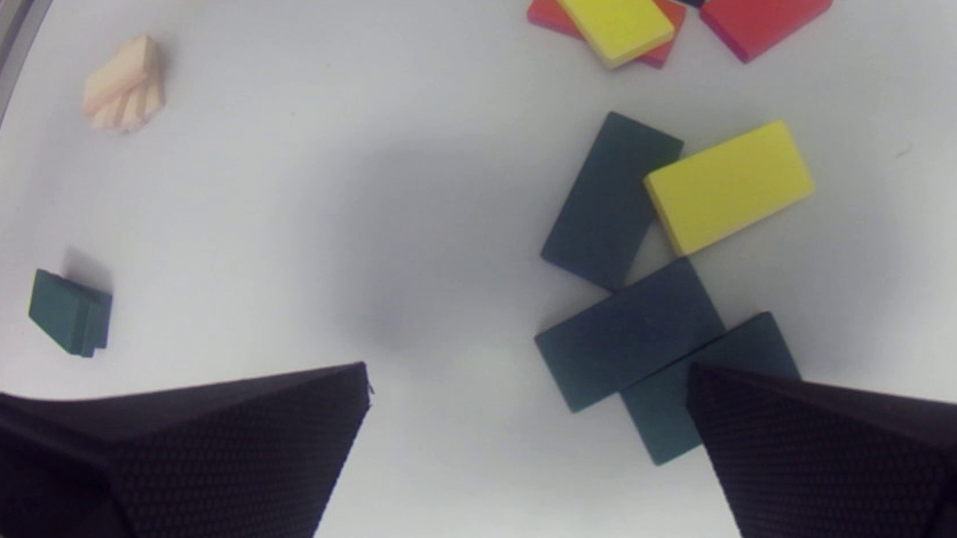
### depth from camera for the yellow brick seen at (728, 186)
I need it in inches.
4.8 in.

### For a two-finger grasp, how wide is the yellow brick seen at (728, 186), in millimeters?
21 mm.

